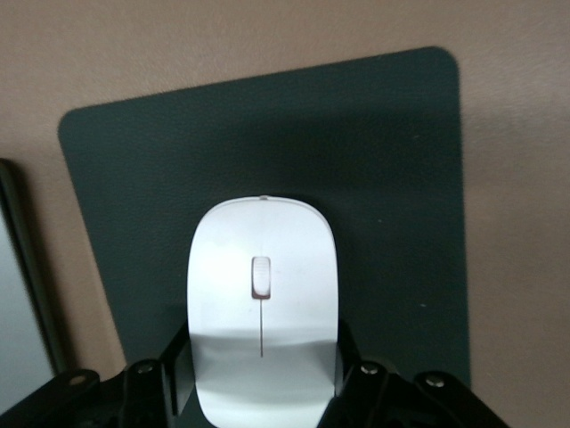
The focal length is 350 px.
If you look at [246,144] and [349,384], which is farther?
[246,144]

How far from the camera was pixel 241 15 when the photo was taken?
12.9 cm

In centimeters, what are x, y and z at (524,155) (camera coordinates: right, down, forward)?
(9.6, -2.5, 13.9)

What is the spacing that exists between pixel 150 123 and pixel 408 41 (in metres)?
0.106

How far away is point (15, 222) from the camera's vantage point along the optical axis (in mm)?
142

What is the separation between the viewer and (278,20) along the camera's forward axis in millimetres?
129

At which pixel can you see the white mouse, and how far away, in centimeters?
[261,294], 13.3 centimeters

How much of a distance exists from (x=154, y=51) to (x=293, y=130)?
0.062m

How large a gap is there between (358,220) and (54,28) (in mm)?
141

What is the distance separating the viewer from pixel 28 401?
96mm

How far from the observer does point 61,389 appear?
102mm

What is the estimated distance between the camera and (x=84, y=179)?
0.145 metres

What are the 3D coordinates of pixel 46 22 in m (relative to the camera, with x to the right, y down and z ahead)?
(-0.092, -0.075, 0.131)

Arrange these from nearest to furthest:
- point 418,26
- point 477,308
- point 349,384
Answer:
point 349,384 < point 418,26 < point 477,308

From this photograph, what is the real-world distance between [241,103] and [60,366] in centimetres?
14.5

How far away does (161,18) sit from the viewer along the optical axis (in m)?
0.130

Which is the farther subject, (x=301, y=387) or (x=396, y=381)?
(x=301, y=387)

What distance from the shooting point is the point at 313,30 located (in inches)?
5.12
